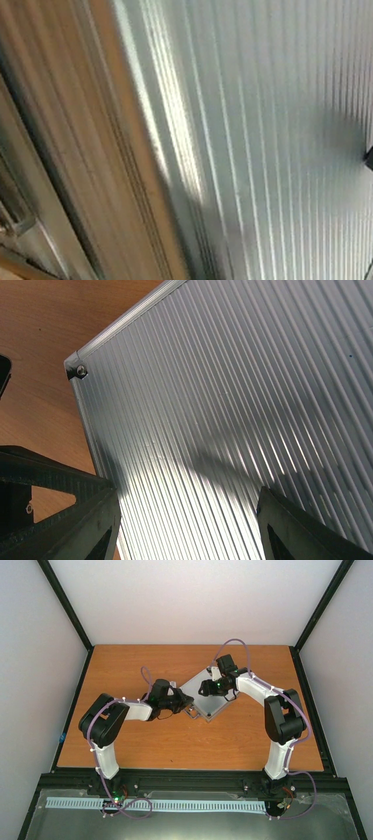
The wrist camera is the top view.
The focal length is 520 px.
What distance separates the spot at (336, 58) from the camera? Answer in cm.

I'd say 11.8 centimetres.

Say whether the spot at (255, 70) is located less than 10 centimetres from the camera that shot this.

yes

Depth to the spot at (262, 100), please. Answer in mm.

I'd estimate 88 millimetres.

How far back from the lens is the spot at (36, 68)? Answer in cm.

About 6.5 centimetres.

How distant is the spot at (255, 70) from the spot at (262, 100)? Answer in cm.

My estimate is 0.7 centimetres.

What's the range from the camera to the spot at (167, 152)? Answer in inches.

I'd estimate 2.7 inches.

